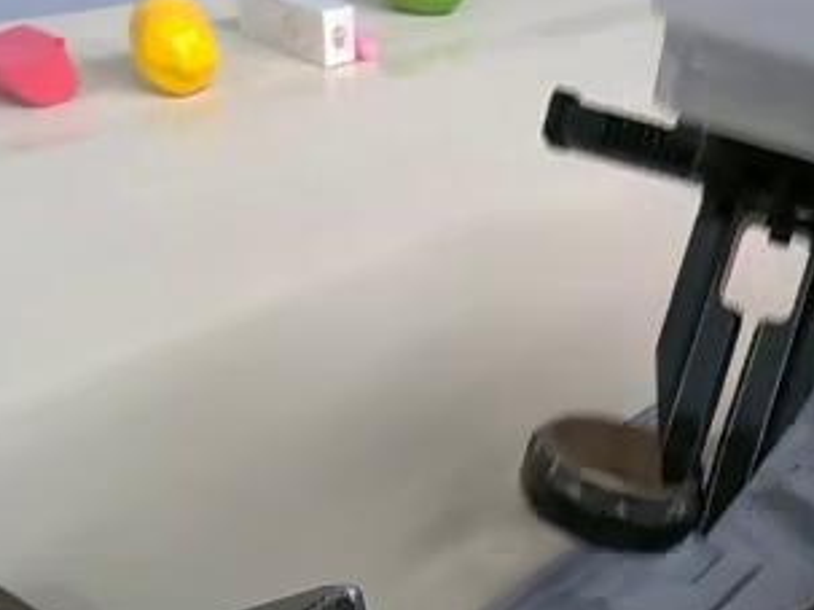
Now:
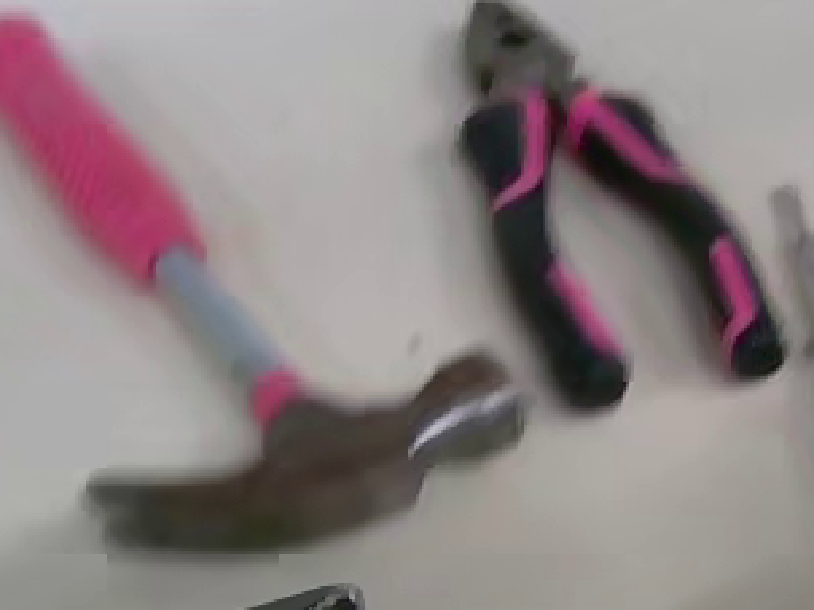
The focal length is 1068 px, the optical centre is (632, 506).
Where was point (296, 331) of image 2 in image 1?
out of view
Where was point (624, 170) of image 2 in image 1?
out of view
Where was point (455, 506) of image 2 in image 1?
out of view
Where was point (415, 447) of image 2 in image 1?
out of view
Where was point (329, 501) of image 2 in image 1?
out of view
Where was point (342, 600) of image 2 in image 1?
on the gripper
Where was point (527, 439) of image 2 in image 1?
out of view
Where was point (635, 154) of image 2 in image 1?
out of view
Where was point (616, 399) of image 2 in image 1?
out of view
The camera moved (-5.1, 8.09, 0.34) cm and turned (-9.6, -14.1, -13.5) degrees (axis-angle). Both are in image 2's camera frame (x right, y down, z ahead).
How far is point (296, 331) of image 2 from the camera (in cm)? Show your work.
Same point in image 1: out of view, so can't triangulate
Depth by eye ≈ 19.9 cm
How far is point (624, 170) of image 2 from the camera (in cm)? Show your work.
Same point in image 1: out of view, so can't triangulate
Depth by eye ≈ 23.8 cm
